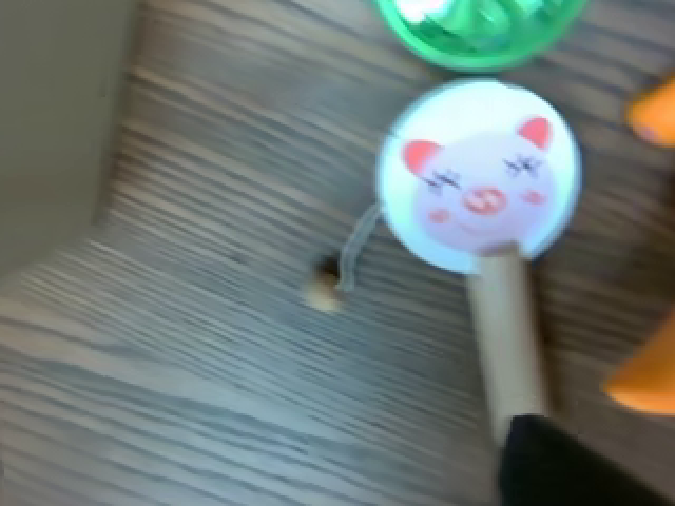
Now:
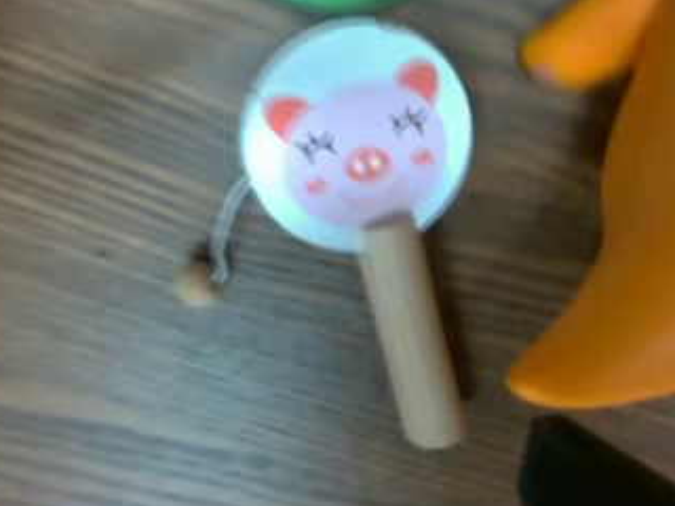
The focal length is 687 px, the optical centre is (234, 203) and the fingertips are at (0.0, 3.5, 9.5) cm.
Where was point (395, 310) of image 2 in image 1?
[499, 328]
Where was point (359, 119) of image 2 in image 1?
[480, 161]
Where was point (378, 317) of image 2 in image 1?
[482, 332]
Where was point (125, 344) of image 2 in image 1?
[251, 340]
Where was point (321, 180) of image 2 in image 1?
[444, 211]
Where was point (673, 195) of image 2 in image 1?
out of view
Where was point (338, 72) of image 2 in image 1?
[466, 122]
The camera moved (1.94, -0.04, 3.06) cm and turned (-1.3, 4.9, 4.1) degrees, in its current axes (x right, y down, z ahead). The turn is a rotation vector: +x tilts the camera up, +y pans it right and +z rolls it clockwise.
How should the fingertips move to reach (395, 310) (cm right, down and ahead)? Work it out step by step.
Same point in image 1: (499, 328)
Lens distortion: small
Corrected for the turn = (499, 328) rotated by (1.3, -4.9, -4.1) degrees = (440, 292)
Parallax in x = 440 − 395 = 45 px
Pixels from centre = 440 − 234 = 206 px
Depth = (focal length × move right − pixels from centre × move ahead) ÷ parallax = (687 × 1.94 − 206 × 3.06) ÷ 45 = (1332.78 − 630.36) ÷ 45 = 702.42 ÷ 45 = 15.6 cm
Right of the camera = (x − centre x) × depth ÷ focal length = (395 − 234) × 15.6 ÷ 687 = 3.7 cm
Down from the camera = (y − centre y) × depth ÷ focal length = (310 − 203) × 15.6 ÷ 687 = 2.4 cm
From the fingertips = (right, down, depth) − fingertips = (3.7, 2.4, 15.6) − (0.0, 3.5, 9.5) = (3.7, -1.1, 6.1) cm
Between the fingers? no
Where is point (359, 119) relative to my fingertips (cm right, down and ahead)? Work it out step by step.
Same point in image 1: (480, 161)
Lens distortion: small
Corrected for the turn = (480, 161) rotated by (1.3, -4.9, -4.1) degrees = (412, 132)
Parallax in x = 412 − 359 = 53 px
Pixels from centre = 412 − 234 = 178 px
Depth = (focal length × move right − pixels from centre × move ahead) ÷ parallax = (687 × 1.94 − 178 × 3.06) ÷ 53 = (1332.78 − 544.68) ÷ 53 = 788.1 ÷ 53 = 14.9 cm
Right of the camera = (x − centre x) × depth ÷ focal length = (359 − 234) × 14.9 ÷ 687 = 2.7 cm
Down from the camera = (y − centre y) × depth ÷ focal length = (119 − 203) × 14.9 ÷ 687 = -1.8 cm
From the fingertips = (right, down, depth) − fingertips = (2.7, -1.8, 14.9) − (0.0, 3.5, 9.5) = (2.7, -5.3, 5.4) cm
Between the fingers? no
